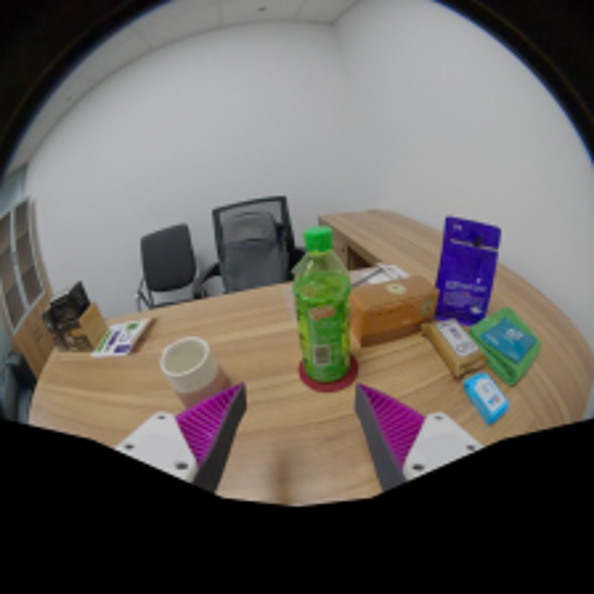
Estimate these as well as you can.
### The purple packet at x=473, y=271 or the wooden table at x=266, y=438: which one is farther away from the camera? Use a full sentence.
Of the purple packet at x=473, y=271 and the wooden table at x=266, y=438, the one with the larger depth is the purple packet.

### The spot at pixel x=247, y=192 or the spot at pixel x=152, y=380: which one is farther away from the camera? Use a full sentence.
Of the spot at pixel x=247, y=192 and the spot at pixel x=152, y=380, the one with the larger depth is the spot at pixel x=247, y=192.

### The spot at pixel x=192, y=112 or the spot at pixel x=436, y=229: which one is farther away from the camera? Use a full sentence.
Of the spot at pixel x=192, y=112 and the spot at pixel x=436, y=229, the one with the larger depth is the spot at pixel x=192, y=112.

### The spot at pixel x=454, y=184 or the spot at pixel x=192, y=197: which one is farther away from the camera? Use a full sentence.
Of the spot at pixel x=454, y=184 and the spot at pixel x=192, y=197, the one with the larger depth is the spot at pixel x=192, y=197.

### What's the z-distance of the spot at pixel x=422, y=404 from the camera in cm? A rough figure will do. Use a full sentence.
The depth of the spot at pixel x=422, y=404 is 24cm.

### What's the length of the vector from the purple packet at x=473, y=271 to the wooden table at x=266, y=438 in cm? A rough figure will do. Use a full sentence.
distance from the purple packet at x=473, y=271 to the wooden table at x=266, y=438 is roughly 42cm

